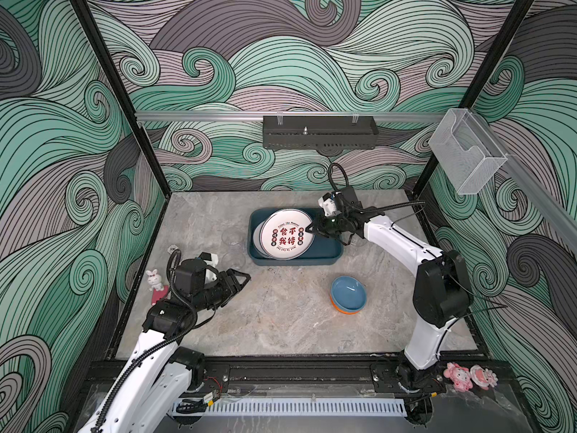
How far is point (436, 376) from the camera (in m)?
0.749
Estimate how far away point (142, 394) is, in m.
0.453
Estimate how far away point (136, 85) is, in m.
0.911
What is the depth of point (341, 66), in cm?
86.9
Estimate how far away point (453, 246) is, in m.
1.039
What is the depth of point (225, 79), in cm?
90.1
